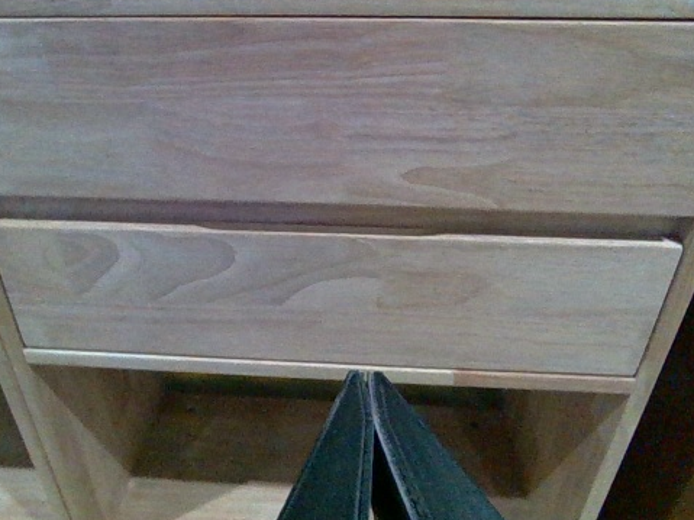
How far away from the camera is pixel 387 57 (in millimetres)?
363

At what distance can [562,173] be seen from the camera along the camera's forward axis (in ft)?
1.319

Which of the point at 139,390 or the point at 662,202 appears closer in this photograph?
the point at 662,202

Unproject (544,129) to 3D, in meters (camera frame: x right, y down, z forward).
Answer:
(0.129, -0.086, 0.385)

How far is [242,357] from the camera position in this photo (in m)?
0.513

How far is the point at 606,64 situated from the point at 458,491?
35.7 cm

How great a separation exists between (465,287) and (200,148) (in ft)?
0.747

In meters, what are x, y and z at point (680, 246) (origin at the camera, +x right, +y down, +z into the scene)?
(0.244, -0.010, 0.434)

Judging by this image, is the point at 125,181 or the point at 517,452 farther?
the point at 517,452

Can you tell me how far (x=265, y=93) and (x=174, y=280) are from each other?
0.593 ft

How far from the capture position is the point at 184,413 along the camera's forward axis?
90.5cm

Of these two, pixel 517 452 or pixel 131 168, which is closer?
pixel 131 168

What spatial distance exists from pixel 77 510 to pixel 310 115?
0.563 metres

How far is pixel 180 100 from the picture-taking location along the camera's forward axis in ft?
1.266

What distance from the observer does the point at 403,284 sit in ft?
1.514

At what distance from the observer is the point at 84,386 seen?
0.660m

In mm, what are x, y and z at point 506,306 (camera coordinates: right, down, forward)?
(126, 37, 467)

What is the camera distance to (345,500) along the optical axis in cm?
6.9

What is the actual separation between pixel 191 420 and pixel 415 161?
657 mm

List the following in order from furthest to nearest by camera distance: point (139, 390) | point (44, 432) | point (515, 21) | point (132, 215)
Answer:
point (139, 390) > point (44, 432) > point (132, 215) > point (515, 21)

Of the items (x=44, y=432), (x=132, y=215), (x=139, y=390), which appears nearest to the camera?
(x=132, y=215)

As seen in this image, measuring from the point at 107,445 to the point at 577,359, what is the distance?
1.904ft

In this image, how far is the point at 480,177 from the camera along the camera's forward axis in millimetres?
405
